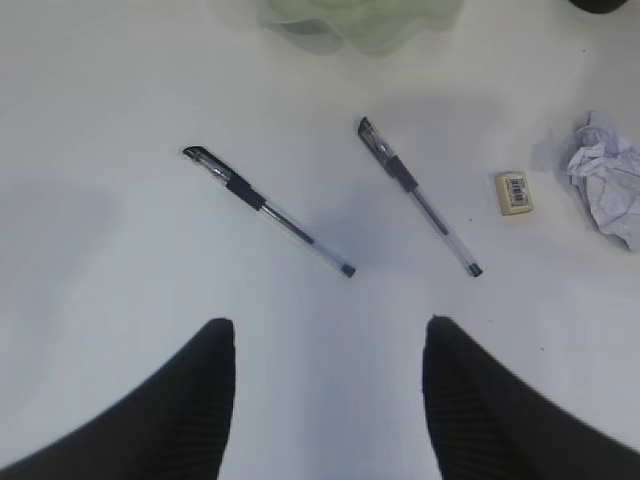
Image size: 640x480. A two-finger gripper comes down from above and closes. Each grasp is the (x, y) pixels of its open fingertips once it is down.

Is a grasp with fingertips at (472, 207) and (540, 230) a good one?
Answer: No

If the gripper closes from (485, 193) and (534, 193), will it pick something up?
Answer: Yes

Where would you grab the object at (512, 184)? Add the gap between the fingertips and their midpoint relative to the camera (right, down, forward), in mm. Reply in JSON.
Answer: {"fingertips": [[486, 199], [534, 191]], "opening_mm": 43, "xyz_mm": [153, -23, 398]}

